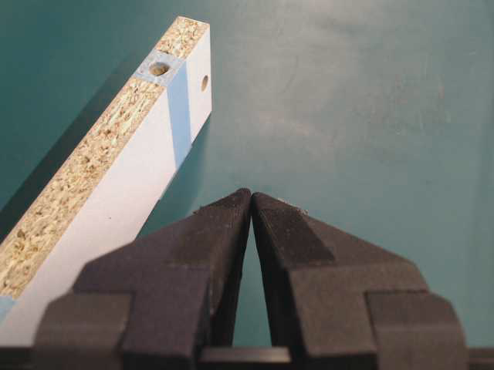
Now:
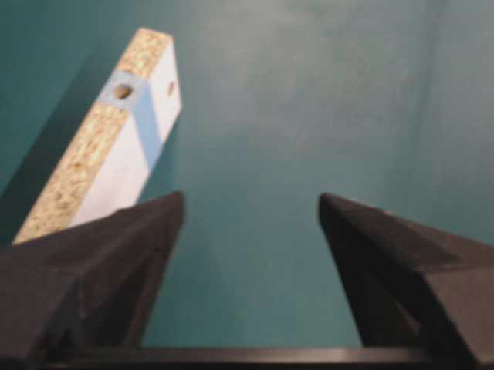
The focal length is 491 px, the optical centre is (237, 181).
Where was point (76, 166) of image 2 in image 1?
[107, 133]
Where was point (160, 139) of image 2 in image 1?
[191, 132]
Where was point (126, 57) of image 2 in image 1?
[164, 39]
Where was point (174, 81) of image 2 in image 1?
[208, 76]
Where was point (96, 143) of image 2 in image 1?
[128, 113]
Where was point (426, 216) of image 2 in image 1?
[472, 225]
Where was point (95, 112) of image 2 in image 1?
[130, 85]
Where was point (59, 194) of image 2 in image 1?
[87, 158]
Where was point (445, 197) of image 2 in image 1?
[491, 207]
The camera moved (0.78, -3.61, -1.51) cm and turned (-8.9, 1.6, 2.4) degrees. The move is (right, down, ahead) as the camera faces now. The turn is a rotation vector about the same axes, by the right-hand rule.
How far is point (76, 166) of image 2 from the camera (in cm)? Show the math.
In image 1: (107, 133)
Lens distortion: small
Corrected for the turn = (107, 133) rotated by (8.9, -1.6, -2.4) degrees = (85, 60)
Parallax in y = 60 − 166 = -106 px
Pixels from centre = 60 − 181 = -121 px
Depth = (focal length × move down − pixels from centre × move ahead) ÷ parallax = (491 × (-3.61) − (-121) × (-1.51)) ÷ (-106) = (-1772.51 − 182.71) ÷ (-106) = -1955.22 ÷ (-106) = 18.4 cm
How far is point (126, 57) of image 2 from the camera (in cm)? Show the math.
In image 1: (164, 39)
Lens distortion: small
Corrected for the turn = (164, 39) rotated by (8.9, -1.6, -2.4) degrees = (137, -45)
Parallax in y = -45 − 57 = -102 px
Pixels from centre = -45 − 181 = -226 px
Depth = (focal length × move down − pixels from centre × move ahead) ÷ parallax = (491 × (-3.61) − (-226) × (-1.51)) ÷ (-102) = (-1772.51 − 341.26) ÷ (-102) = -2113.77 ÷ (-102) = 20.7 cm
